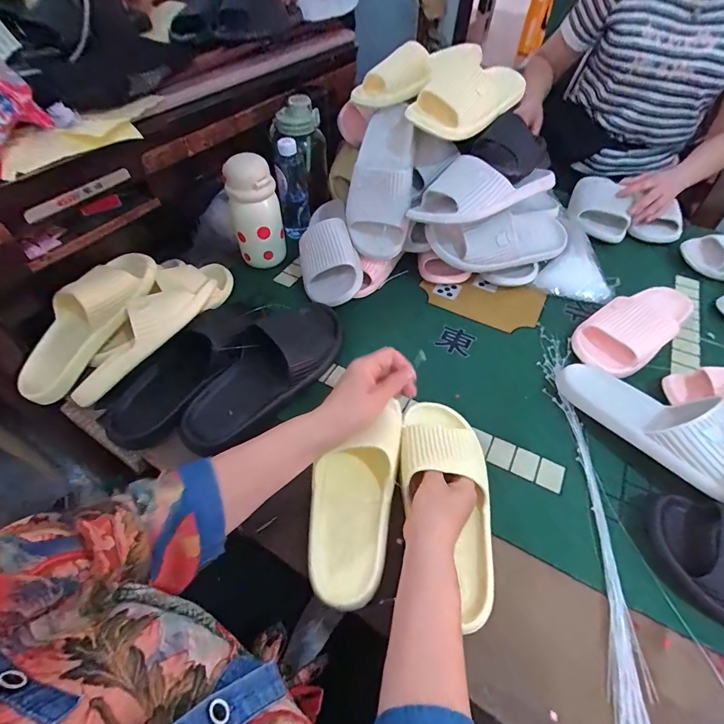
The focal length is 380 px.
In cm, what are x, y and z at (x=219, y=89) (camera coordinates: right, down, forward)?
(-24.3, -46.4, 64.9)

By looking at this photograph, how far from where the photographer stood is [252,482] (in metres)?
0.374

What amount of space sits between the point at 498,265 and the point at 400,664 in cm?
58.7

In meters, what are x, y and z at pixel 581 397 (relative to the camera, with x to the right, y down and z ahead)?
(0.306, 0.050, 0.534)

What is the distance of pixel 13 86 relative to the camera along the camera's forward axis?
1.377 feet

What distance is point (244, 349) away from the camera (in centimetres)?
53.7

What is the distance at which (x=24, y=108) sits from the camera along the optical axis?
0.427 meters

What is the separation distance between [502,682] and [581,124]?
1.237 meters

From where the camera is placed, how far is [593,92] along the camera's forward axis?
0.983m

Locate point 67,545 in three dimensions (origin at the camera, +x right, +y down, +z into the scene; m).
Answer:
(-0.215, 0.133, 0.278)

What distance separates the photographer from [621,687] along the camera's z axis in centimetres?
33.8

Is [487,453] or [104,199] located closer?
[487,453]

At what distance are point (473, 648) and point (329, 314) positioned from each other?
45.2 cm

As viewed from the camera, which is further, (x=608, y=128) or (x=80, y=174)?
(x=608, y=128)

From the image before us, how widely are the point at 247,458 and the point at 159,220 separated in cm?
49.9

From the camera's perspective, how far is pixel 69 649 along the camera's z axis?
0.733ft

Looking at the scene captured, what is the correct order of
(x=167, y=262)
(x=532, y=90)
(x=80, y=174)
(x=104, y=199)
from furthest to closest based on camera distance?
(x=532, y=90)
(x=167, y=262)
(x=104, y=199)
(x=80, y=174)

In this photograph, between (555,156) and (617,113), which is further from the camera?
(555,156)

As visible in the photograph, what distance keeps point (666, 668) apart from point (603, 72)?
1.210 meters

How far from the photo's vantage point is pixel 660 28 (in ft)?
2.758

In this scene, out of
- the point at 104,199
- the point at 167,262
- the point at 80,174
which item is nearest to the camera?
the point at 80,174

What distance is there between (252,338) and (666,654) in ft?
1.866

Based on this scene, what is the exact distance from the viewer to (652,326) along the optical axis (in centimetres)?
60.9
